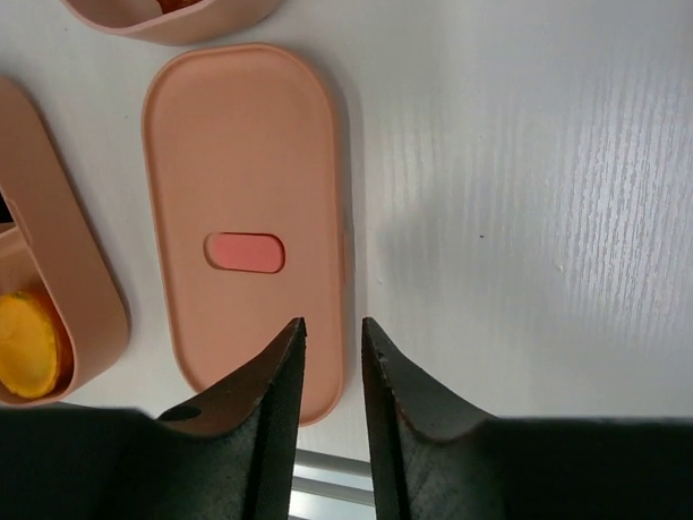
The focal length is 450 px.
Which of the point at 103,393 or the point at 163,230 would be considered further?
the point at 103,393

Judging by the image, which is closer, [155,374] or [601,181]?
[601,181]

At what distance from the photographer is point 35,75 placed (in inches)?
9.50

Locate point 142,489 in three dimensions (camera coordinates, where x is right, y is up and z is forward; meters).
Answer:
(-0.018, -0.020, 0.037)

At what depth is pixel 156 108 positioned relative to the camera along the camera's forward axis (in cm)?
21.7

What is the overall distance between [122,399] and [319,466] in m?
0.139

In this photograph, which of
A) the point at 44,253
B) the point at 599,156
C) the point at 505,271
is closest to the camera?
the point at 599,156

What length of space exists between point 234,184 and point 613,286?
0.172 meters

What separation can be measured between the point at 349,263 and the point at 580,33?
12.7cm

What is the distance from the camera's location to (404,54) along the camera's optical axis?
180mm

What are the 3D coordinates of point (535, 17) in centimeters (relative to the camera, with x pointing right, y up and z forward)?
(6.9, 8.9, 16.3)

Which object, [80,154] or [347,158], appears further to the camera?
[80,154]

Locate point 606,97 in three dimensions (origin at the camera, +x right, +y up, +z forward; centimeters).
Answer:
(9.5, 5.9, 16.3)

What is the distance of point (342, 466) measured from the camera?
0.803 feet

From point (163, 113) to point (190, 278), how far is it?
85mm

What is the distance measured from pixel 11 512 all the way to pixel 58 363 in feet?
0.851

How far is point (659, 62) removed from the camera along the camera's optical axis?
0.155 m

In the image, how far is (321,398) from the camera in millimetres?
231

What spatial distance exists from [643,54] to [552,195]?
0.056 m

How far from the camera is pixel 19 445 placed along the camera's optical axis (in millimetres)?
32

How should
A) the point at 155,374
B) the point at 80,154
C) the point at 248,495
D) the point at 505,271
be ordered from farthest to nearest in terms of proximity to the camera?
the point at 155,374 > the point at 80,154 > the point at 505,271 > the point at 248,495

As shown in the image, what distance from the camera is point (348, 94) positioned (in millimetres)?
191

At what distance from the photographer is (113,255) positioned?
257 millimetres
